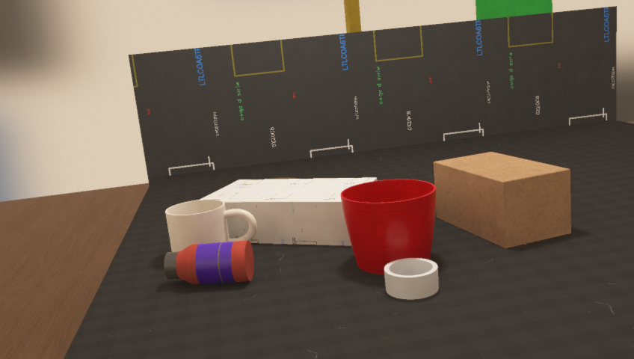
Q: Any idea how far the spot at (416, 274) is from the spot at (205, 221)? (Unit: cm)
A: 26.0
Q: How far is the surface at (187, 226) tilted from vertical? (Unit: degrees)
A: 0
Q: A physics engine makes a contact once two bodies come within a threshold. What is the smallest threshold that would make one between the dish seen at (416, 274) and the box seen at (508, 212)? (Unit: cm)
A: 12.1
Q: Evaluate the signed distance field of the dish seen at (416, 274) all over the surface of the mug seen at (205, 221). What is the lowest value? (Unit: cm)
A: 20.0
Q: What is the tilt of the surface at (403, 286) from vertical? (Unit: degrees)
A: 1
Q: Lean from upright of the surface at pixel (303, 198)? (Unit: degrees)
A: 88
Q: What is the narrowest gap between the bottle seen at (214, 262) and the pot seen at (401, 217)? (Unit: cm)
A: 10.8
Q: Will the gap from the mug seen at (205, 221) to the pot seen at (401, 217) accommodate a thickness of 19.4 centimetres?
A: No.
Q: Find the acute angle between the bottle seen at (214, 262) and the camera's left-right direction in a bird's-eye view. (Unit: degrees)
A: 5
